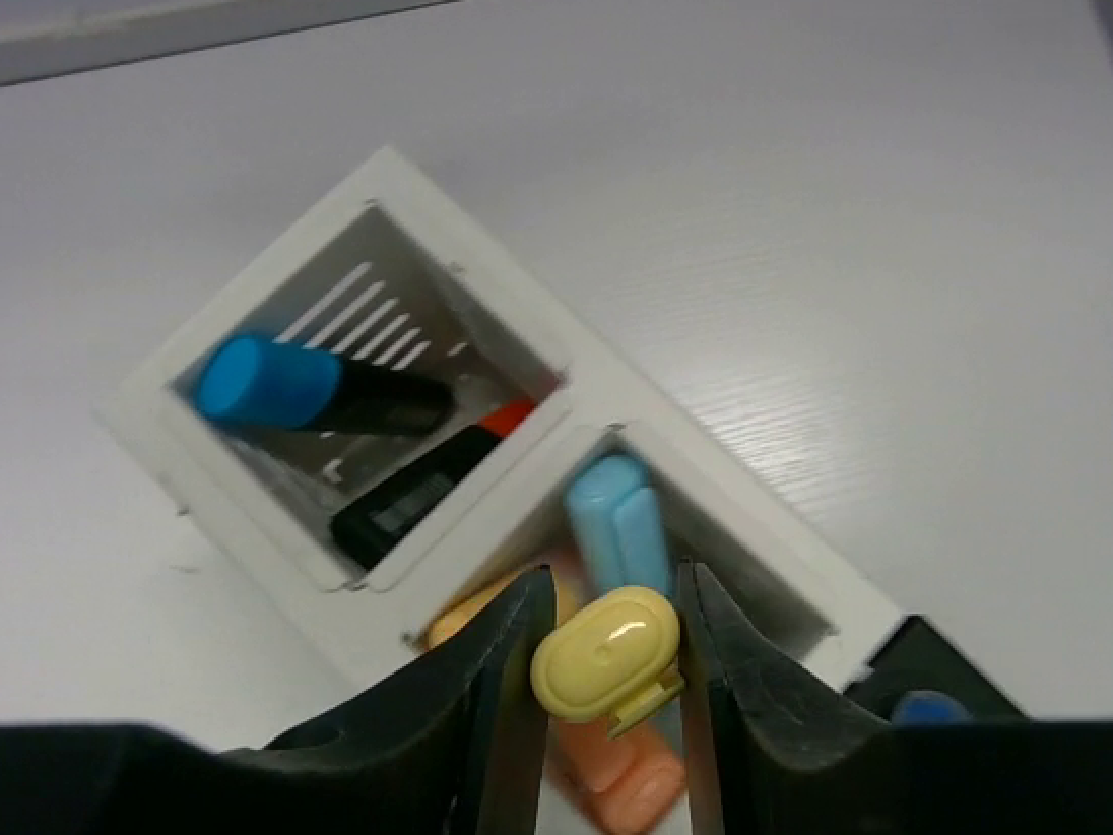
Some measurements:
Give your best guess for how wide the yellow marker at [606, 661] is.
Answer: 1 inch
Range to the yellow marker at [606, 661]?
Answer: 5 inches
